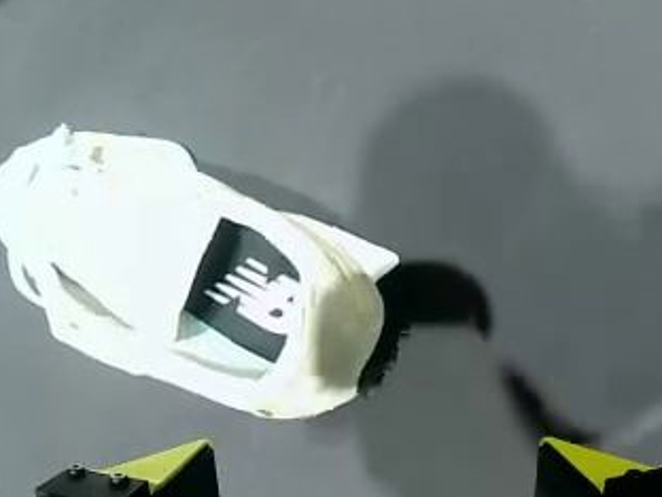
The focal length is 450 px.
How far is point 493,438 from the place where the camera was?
0.764 feet

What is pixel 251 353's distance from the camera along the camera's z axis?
8.61 inches

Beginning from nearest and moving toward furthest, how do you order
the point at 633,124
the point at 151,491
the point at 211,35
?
the point at 151,491 → the point at 633,124 → the point at 211,35

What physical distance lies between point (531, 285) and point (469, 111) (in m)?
0.106

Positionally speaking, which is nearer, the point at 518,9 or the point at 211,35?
the point at 518,9

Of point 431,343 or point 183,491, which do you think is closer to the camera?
point 183,491

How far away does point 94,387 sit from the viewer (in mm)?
288

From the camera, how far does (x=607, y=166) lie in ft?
0.742

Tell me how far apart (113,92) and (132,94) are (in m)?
0.020

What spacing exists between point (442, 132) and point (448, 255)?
0.233 feet

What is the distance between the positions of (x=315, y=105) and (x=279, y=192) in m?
0.057

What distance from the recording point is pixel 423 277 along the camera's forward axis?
246 millimetres

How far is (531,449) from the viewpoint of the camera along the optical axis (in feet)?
0.746

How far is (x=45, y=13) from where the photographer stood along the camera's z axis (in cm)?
32.3

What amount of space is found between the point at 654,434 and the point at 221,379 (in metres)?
0.256

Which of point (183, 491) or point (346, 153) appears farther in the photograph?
point (346, 153)

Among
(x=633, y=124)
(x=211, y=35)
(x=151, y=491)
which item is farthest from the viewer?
(x=211, y=35)

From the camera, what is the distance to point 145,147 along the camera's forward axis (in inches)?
11.13

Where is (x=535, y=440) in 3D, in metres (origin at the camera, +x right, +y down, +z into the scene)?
(0.119, 0.112, 0.227)

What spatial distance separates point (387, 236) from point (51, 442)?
0.316 m

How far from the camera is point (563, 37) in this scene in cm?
23.4

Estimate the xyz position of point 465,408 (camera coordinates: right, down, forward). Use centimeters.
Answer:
(7.6, 9.1, 23.7)

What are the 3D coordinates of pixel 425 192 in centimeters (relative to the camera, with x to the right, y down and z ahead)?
(5.2, -3.2, 24.8)
